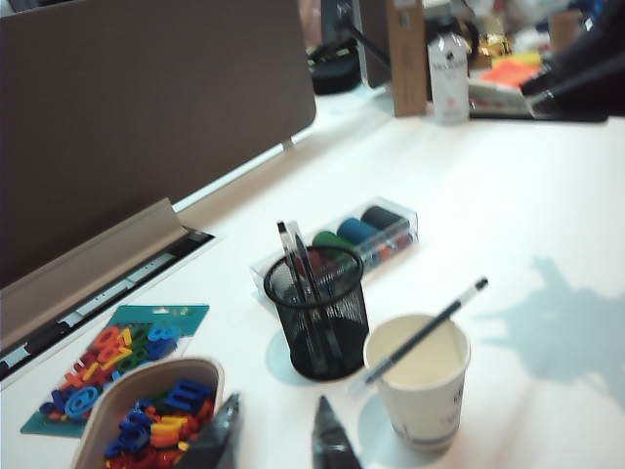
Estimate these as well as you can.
the pen container @ (x=317, y=339) how wide
[1] 0.077 m
[2] 0.182 m
[3] 0.279 m
[4] 0.118 m
Answer:
[1]
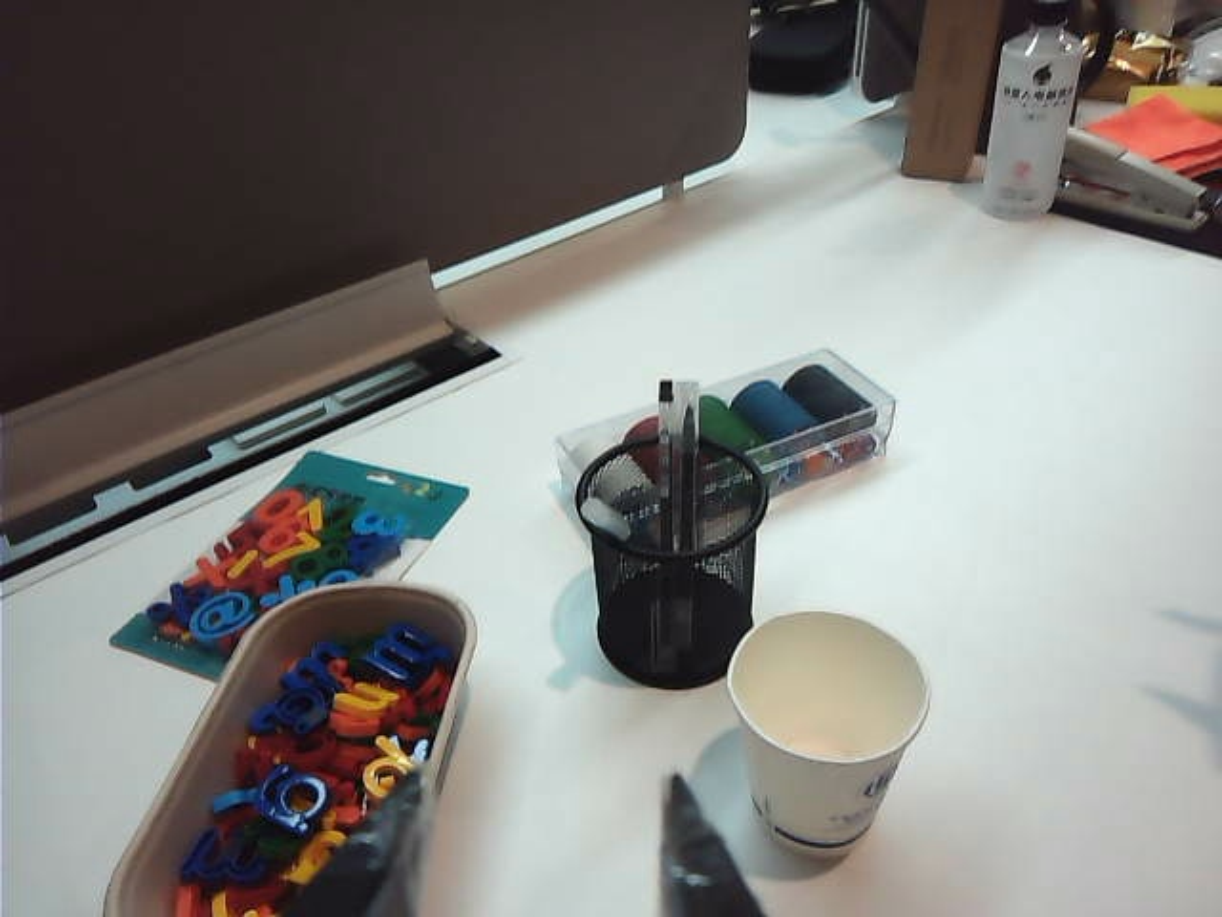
the white paper cup @ (x=829, y=692) how wide
[1] 0.030 m
[2] 0.066 m
Answer:
[2]
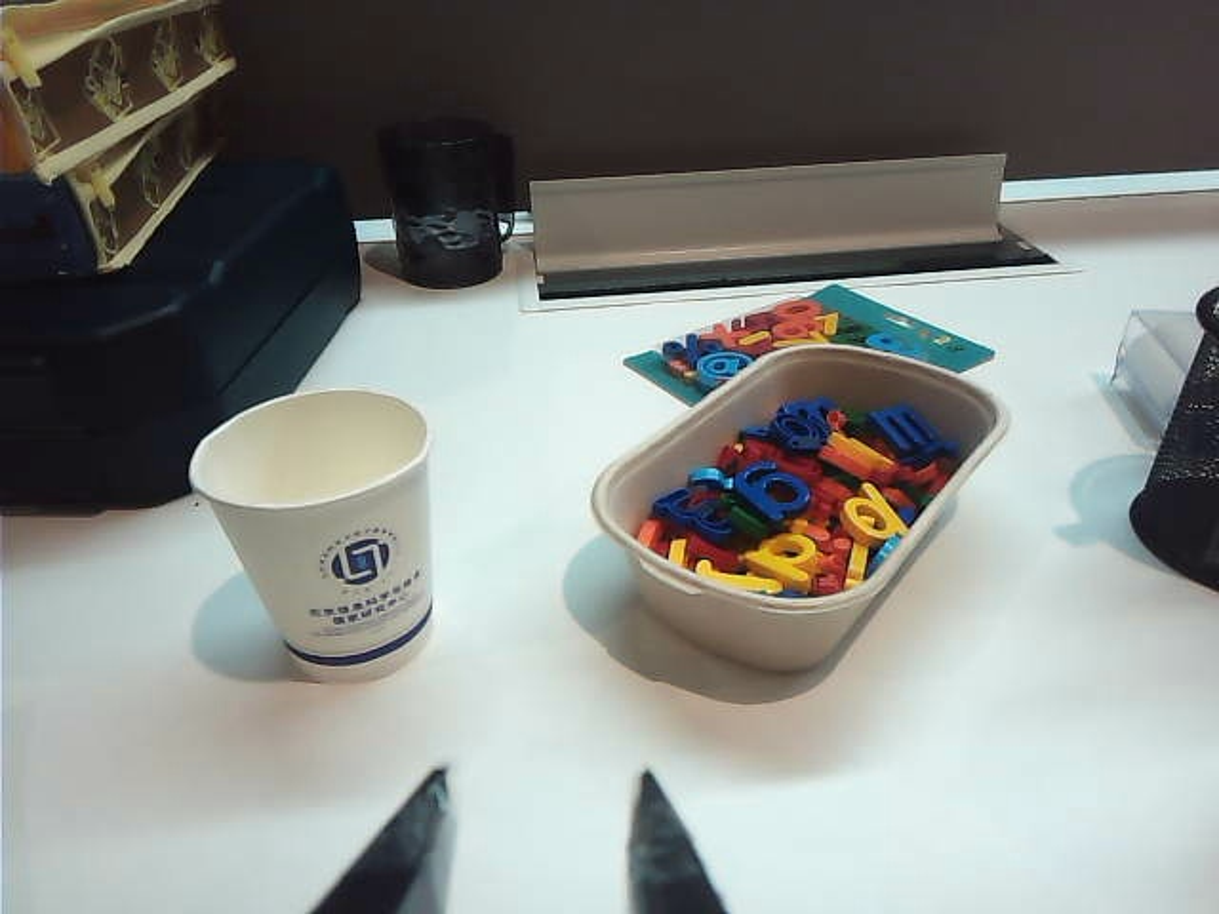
the black mug @ (x=446, y=166) how wide
[1] 0.092 m
[2] 0.841 m
[3] 0.402 m
[4] 0.192 m
Answer:
[1]
